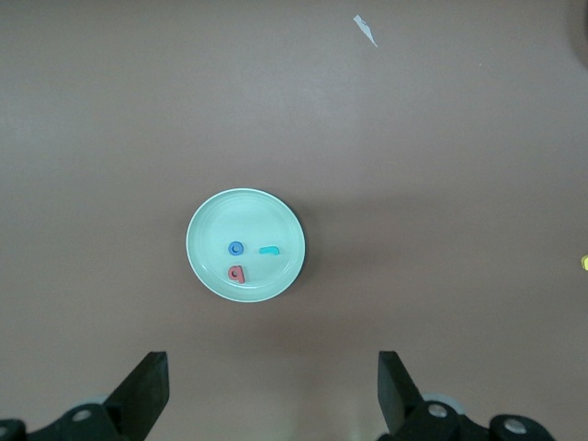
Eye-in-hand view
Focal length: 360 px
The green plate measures 19.7 cm across.
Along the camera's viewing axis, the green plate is 60.9 cm out.
